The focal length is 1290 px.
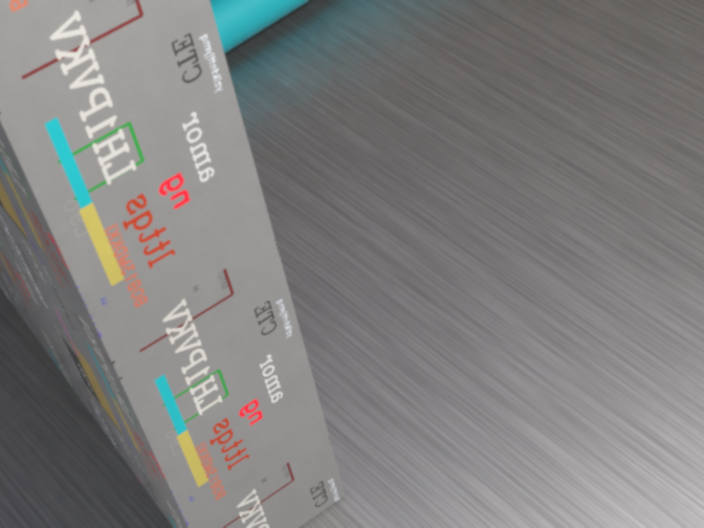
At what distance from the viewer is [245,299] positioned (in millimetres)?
356

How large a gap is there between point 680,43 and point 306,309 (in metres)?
0.21

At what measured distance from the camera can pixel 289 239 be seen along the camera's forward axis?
1.745ft

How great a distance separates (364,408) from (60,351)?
0.363 feet

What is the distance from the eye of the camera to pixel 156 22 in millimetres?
285

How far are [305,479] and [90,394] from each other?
3.19 inches

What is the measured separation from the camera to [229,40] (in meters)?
0.61

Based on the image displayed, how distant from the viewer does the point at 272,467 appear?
0.41 metres

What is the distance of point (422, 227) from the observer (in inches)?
20.70

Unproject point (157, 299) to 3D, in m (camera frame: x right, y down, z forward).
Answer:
(-0.051, 0.009, 0.335)

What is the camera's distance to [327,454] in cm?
42.4

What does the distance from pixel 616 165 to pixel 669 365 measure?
10.5cm

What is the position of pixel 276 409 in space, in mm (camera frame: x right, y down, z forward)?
(-23, 44, 393)

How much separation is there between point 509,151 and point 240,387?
215mm

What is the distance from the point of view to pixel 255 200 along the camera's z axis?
13.20 inches

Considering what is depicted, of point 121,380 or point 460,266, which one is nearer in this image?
point 121,380

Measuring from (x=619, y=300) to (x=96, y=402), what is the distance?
7.75 inches

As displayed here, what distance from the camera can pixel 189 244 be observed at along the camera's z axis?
0.33 metres

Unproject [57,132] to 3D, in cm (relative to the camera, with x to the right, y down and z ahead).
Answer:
(-6.5, -2.9, 28.6)
